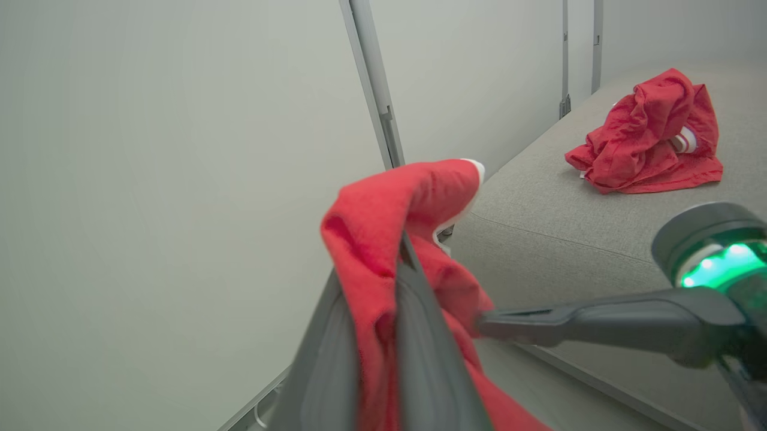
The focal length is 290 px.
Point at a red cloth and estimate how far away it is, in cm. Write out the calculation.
Position in the image: (627, 157)
Edges: (634, 87), (648, 192)
Apparent size = √((648 − 634)² + (192 − 87)²) = 106 px
Physical size ≈ 14.5 cm
Depth = focal length × physical size ÷ apparent size = 290 × 14.5 ÷ 106 = 39.7 cm
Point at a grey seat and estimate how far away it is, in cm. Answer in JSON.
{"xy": [552, 240], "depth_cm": 41.6}
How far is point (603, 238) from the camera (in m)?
0.376
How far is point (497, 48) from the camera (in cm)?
97.2
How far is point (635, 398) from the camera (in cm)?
39.0
